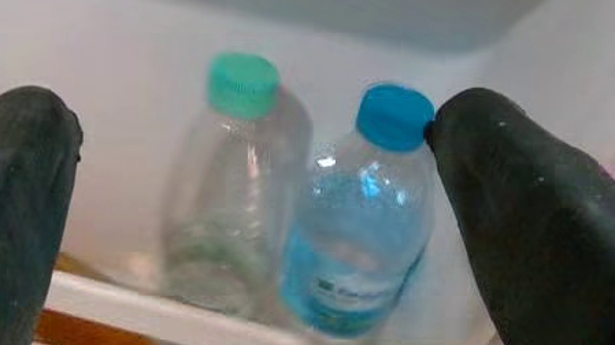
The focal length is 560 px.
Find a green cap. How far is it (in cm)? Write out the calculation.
Pixel: (243, 81)
Opposite edges: (208, 82), (277, 89)
Size in pixels = sqrt((277 - 208)^2 + (89 - 82)^2) = 69 px
Real size: about 3.0 cm
Distance from the camera = focal length * real size / size in pixels = 560 * 3.0 / 69 = 24.3 cm
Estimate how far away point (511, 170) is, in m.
0.077
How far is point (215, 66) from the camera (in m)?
0.243
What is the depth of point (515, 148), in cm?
7.7
